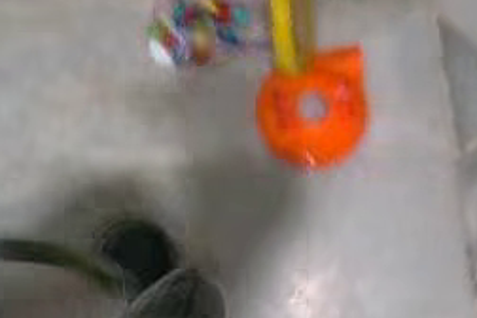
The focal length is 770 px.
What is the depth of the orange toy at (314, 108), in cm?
62.9
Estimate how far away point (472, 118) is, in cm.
63.8
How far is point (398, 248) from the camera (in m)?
0.644
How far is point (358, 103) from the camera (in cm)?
62.1
